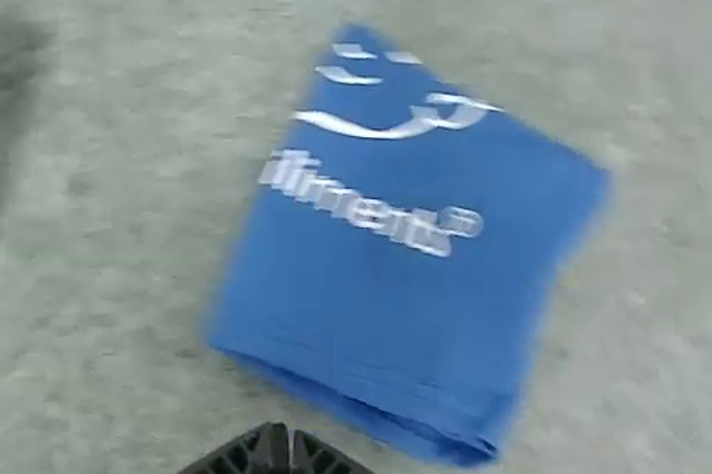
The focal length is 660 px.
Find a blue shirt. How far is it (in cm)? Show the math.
Position in the image: (406, 248)
Edge pixels: (329, 410), (485, 103)
Apparent size = sqrt((485 - 329)^2 + (410 - 103)^2) = 344 px
Physical size: about 15.2 cm
Distance from the camera = focal length * physical size / apparent size = 660 * 15.2 / 344 = 29.2 cm
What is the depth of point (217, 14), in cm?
29.7
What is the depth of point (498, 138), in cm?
29.6
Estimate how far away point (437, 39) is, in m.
0.327
